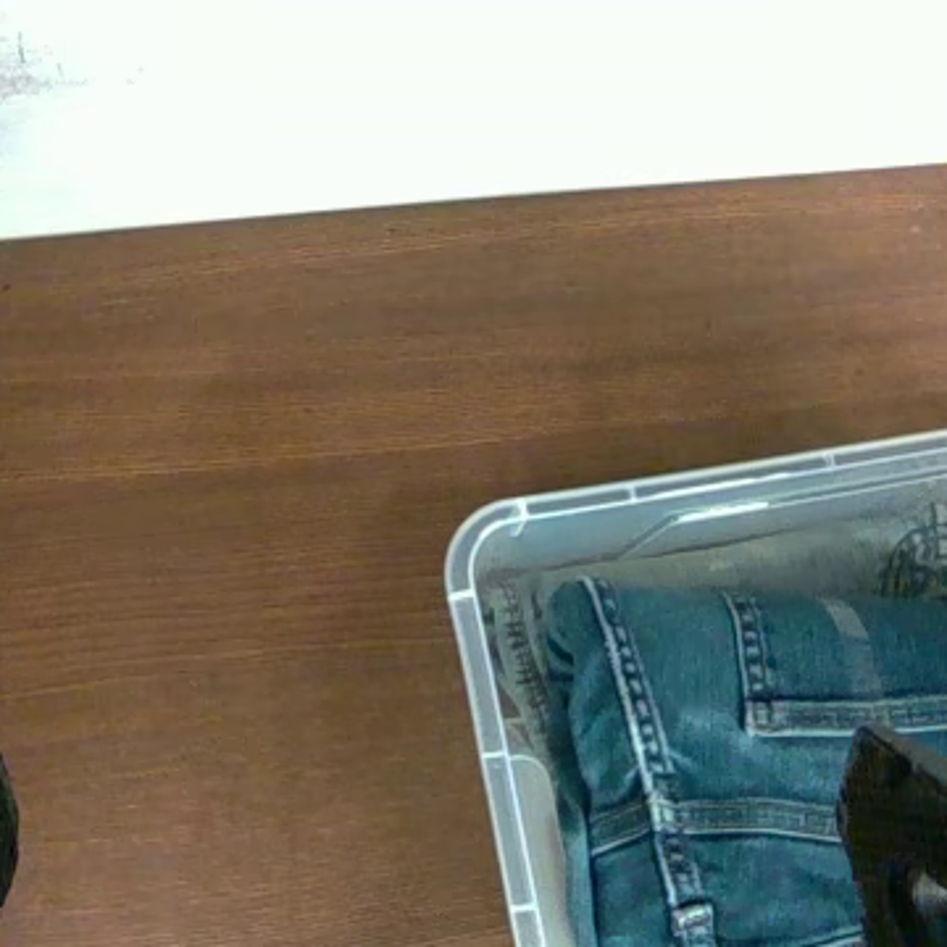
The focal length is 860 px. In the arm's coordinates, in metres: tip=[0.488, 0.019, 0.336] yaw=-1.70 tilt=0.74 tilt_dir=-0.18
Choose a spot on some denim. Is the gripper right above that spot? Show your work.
Denim: pixel (714, 685)
Where the gripper would land: (400, 735)
Error right in the picture ≈ 0.121 m
Error up in the picture ≈ 0.021 m
Picture right, in the arm's axes = (cos(yaw), sin(yaw)) = (cos(-1.70), sin(-1.70)) = (-0.129, -0.992)
Picture up, in the arm's axes = (-sin(yaw), cos(yaw)) = (0.992, -0.129)
Move = error right * picture right + error up * picture up = 0.121 * (-0.129, -0.992) + 0.021 * (0.992, -0.129) = (0.005, -0.123) m
Goal = tip + move = (0.488, 0.019) + (0.005, -0.123) = (0.493, -0.104) m
Length of the move = sqrt(0.005^2 + (-0.123)^2) = 0.123 m
Lined up (within 0.02 m)? 0.123 >= 0.02, so no
